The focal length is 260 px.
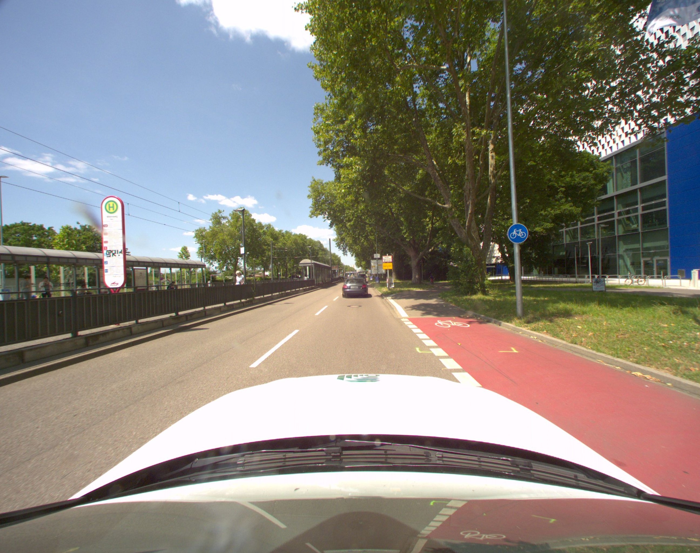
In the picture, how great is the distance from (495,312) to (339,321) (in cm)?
548

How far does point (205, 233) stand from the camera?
58.6m

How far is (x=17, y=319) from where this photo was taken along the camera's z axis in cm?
442

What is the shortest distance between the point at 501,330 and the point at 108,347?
9116 mm

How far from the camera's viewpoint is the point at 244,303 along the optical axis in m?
12.5

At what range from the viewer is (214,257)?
197 feet

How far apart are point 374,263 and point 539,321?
2091 inches

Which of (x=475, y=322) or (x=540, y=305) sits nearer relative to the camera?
(x=475, y=322)

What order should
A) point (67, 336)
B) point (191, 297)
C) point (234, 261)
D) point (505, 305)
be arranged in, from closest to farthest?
point (67, 336)
point (191, 297)
point (505, 305)
point (234, 261)

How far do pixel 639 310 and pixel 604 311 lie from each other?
1469mm

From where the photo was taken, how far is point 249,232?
6140cm

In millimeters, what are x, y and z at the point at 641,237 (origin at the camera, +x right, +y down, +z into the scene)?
(38630, -5017, 35258)

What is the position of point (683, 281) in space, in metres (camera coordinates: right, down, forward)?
(28.81, 0.59, 22.93)

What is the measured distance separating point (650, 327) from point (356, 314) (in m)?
7.94

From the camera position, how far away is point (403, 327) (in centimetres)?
779

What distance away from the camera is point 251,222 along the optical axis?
67545 mm

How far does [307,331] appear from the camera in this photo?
7.34 metres

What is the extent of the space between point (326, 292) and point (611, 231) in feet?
144

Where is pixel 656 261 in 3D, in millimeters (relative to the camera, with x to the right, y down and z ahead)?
(31726, -1356, 27503)

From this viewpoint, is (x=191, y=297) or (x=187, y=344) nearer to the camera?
(x=187, y=344)

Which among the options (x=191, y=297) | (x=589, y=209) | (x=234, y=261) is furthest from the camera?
(x=234, y=261)

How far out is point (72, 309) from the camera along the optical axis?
528 centimetres
